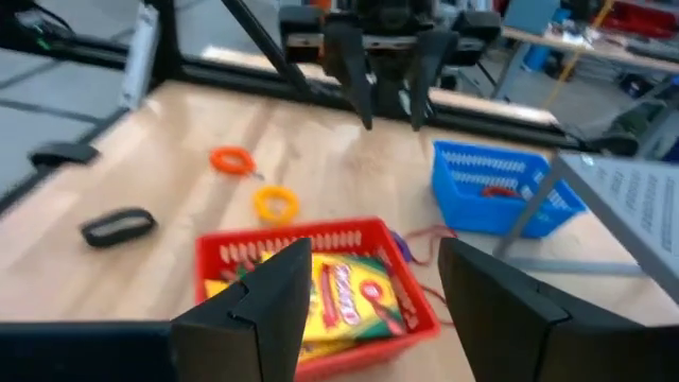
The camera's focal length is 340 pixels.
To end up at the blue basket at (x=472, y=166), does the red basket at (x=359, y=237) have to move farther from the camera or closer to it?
farther
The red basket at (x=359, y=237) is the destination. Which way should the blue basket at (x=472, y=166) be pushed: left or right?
left
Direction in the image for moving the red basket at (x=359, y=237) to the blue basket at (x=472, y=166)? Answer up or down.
up
